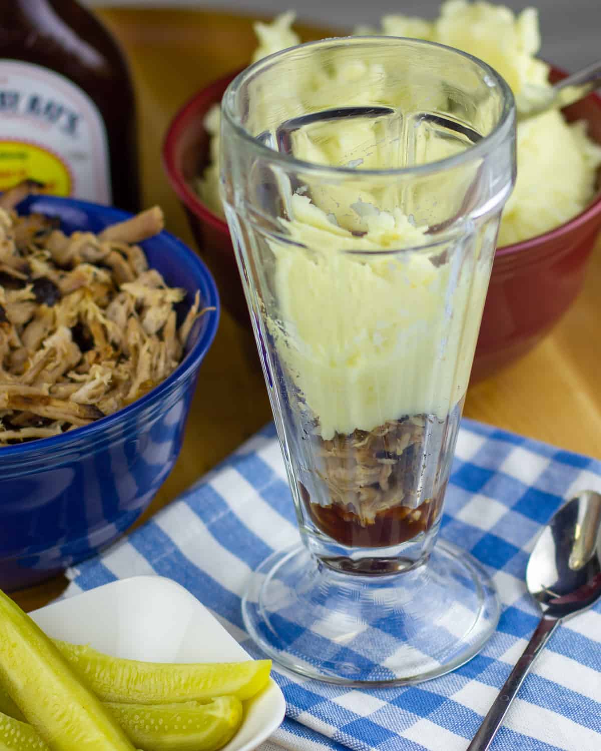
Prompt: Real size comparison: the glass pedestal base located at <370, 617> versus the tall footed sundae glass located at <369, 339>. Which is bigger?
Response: the tall footed sundae glass

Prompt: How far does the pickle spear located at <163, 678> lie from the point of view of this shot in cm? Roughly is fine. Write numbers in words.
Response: forty-one centimetres

